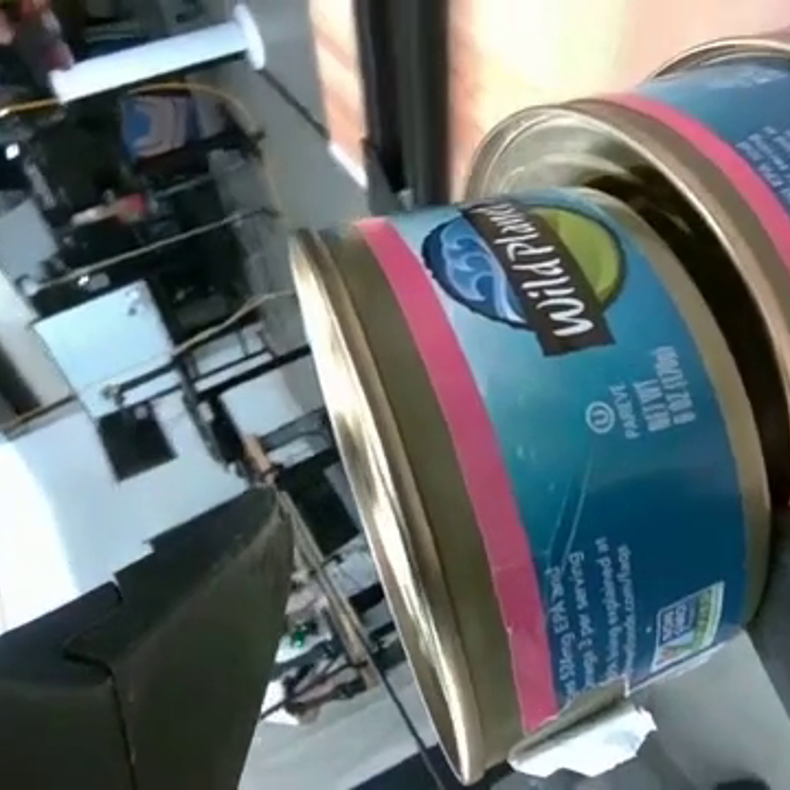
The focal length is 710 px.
Calculate the end-effector-frame translation, excluding approach, that aligns the gripper with the top tin at pixel <558, 459>. Reply in plain English.
0.3 centimeters to the right and 2.2 centimeters up to line up with the top tin at pixel <558, 459>.
